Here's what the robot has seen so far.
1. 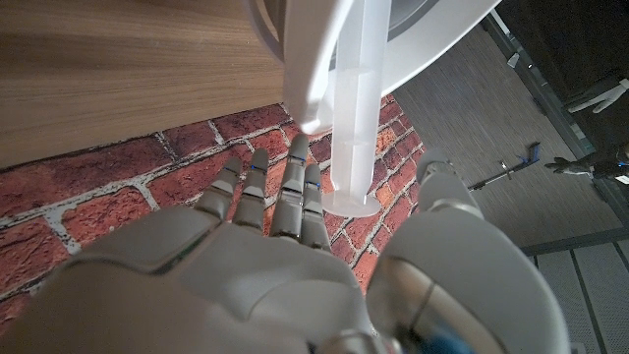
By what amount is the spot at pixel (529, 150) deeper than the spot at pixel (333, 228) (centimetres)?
101.3 cm
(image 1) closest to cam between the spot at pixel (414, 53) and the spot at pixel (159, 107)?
The spot at pixel (414, 53)
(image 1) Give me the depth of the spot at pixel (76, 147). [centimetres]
29.4 cm
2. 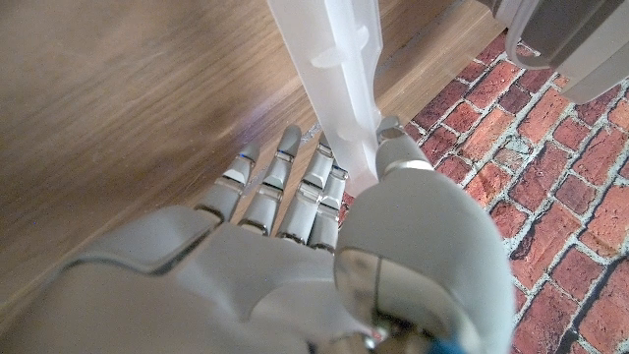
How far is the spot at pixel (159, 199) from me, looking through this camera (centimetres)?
19.0 cm
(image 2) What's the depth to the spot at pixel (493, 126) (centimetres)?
55.5 cm
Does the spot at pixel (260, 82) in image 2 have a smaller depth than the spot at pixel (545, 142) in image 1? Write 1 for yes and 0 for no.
1
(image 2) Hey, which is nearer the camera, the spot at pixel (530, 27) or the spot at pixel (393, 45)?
The spot at pixel (530, 27)
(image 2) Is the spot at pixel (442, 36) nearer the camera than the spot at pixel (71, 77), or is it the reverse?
The spot at pixel (71, 77)
